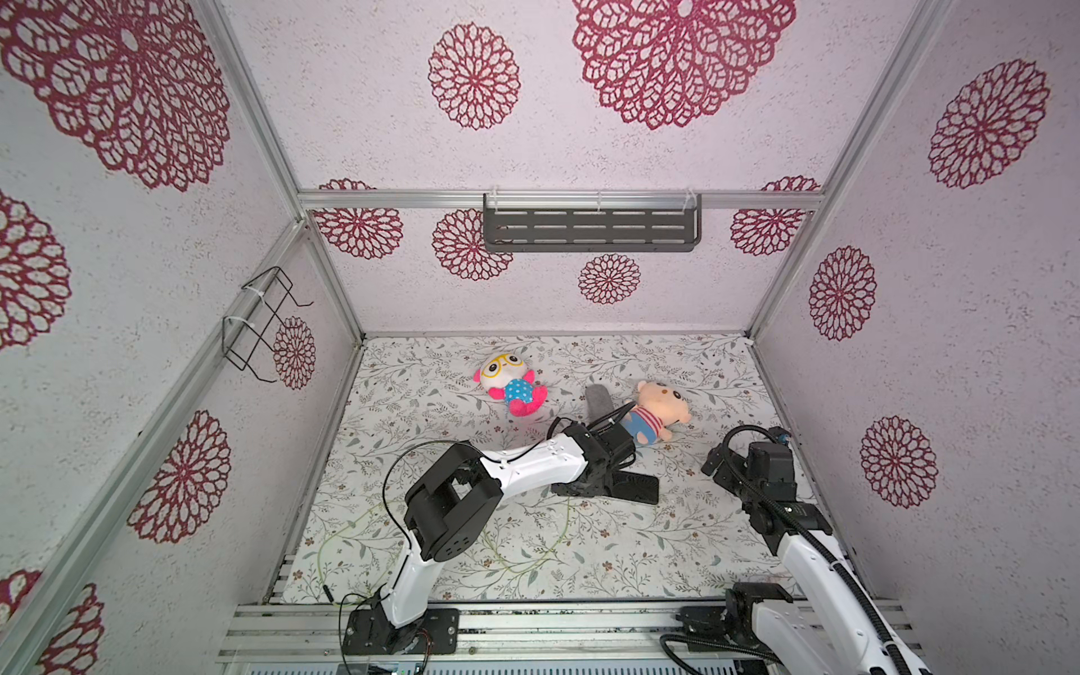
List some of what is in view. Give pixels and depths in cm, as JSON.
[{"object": "aluminium base rail", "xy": [524, 634], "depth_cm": 76.6}]
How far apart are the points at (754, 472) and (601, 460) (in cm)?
24.5
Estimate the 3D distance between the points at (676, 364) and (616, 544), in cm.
54.3
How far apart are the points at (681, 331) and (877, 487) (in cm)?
61.2
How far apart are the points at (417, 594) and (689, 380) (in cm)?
84.6
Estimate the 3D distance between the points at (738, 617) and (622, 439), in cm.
33.5
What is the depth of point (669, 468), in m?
0.966
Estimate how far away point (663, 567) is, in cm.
83.0
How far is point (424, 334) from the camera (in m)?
1.268
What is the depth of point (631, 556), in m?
0.841
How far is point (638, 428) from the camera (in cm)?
96.5
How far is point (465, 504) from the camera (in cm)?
49.6
